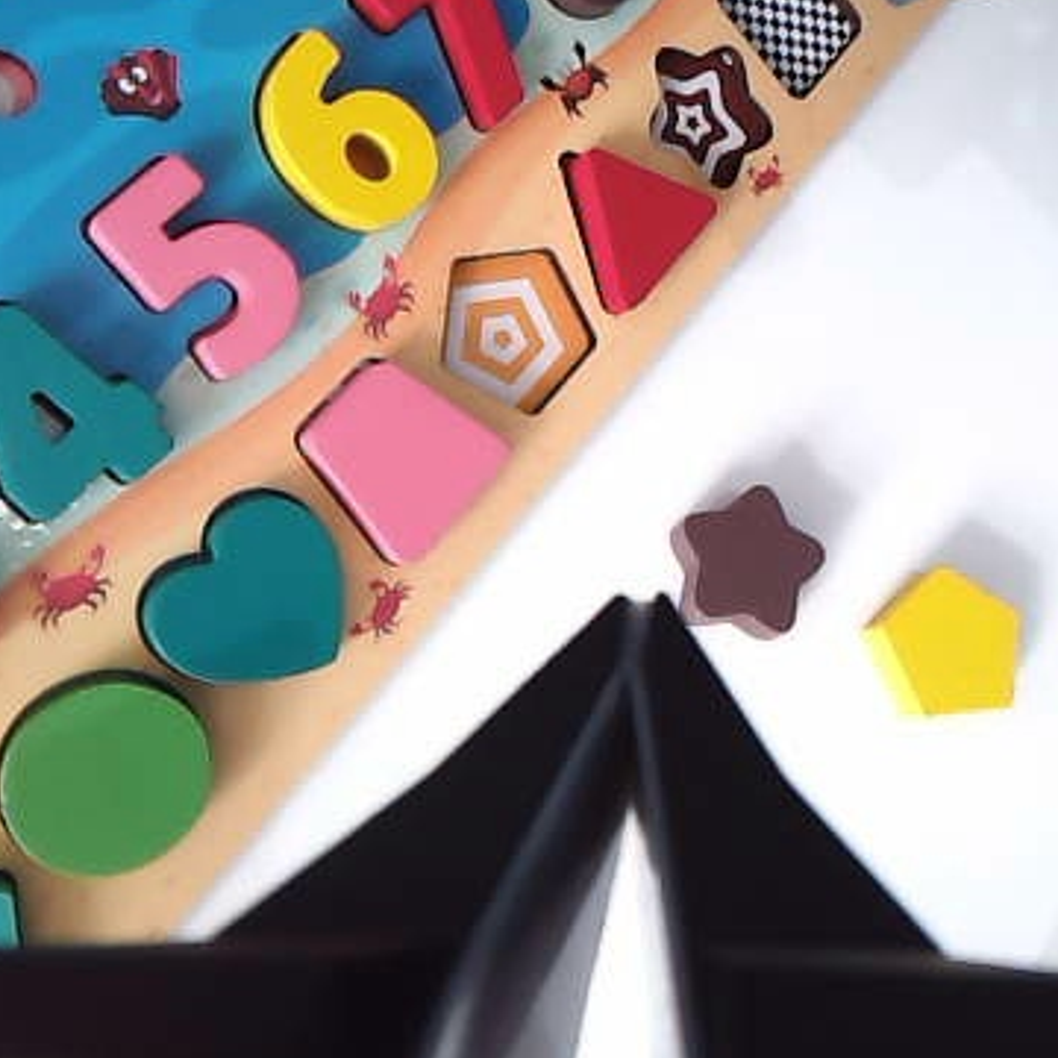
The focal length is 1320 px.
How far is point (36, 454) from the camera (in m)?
0.233
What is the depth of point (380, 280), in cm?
27.3
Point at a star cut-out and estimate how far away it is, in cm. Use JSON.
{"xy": [747, 562], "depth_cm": 29.4}
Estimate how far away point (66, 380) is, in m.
0.235
